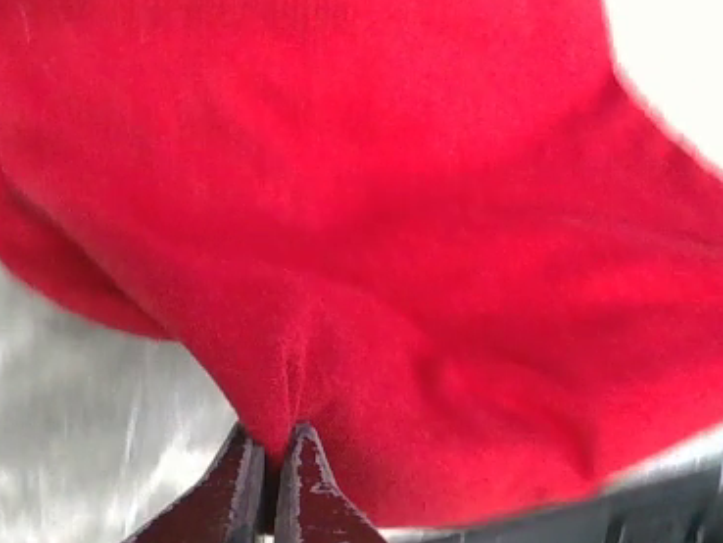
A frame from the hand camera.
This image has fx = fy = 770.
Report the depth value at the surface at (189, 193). around 23.4 centimeters
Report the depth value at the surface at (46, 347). around 22.6 centimeters
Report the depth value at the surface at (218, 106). around 24.1 centimeters
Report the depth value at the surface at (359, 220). around 27.0 centimeters
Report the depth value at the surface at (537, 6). around 31.7 centimeters
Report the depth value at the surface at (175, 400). around 25.5 centimeters
